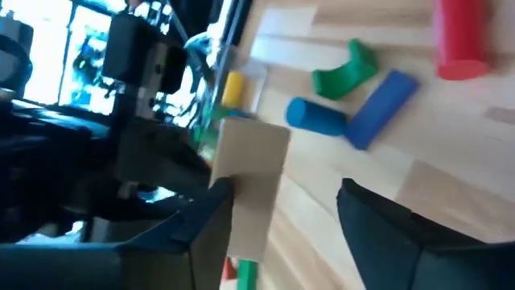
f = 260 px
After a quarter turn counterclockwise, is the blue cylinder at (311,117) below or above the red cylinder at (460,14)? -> Below.
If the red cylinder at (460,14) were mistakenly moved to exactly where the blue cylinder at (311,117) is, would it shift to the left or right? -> Left.
